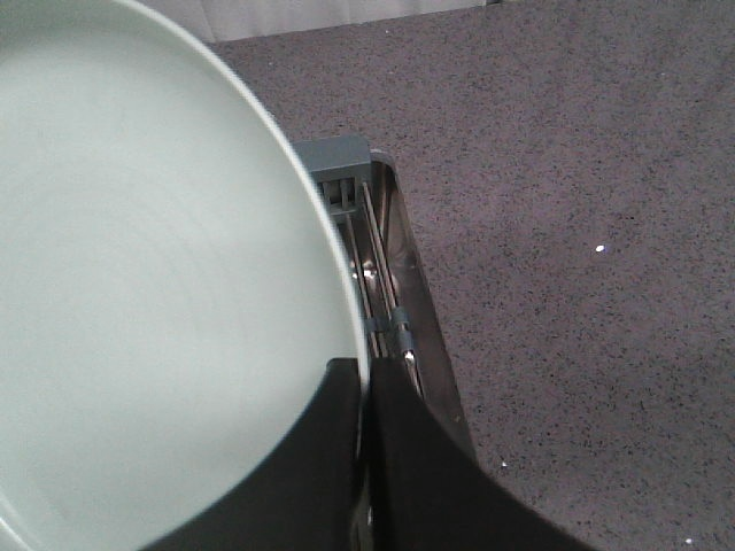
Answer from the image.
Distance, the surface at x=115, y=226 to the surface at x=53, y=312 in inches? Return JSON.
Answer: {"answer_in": 1.2}
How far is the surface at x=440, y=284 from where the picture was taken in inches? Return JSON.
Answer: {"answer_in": 17.6}
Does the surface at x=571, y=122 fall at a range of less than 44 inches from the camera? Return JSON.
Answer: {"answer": true}
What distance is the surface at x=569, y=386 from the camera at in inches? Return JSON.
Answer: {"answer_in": 15.8}
